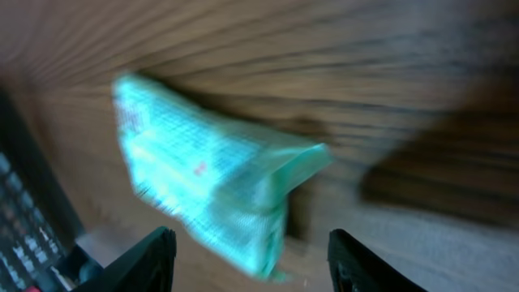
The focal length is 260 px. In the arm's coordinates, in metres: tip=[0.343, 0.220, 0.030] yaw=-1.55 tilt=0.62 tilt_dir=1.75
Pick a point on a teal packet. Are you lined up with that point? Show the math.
Teal packet: pixel (216, 166)
Going straight down, the gripper lands at: (275, 220)
Error right in the image: about -0.028 m
Error up in the image: about 0.017 m
Image right, in the arm's axes = (cos(yaw), sin(yaw)) = (cos(-1.55), sin(-1.55)) = (0.021, -1.000)
Image up, in the arm's axes = (-sin(yaw), cos(yaw)) = (1.000, 0.021)
Move = error right * image right + error up * image up = -0.028 * (0.021, -1.000) + 0.017 * (1.000, 0.021) = (0.016, 0.028) m
Target = tip + move = (0.343, 0.220) + (0.016, 0.028) = (0.359, 0.248) m
Distance to move = sqrt(0.016^2 + 0.028^2) = 0.032 m
Lined up (within 0.02 m)? 0.032 >= 0.02, so no
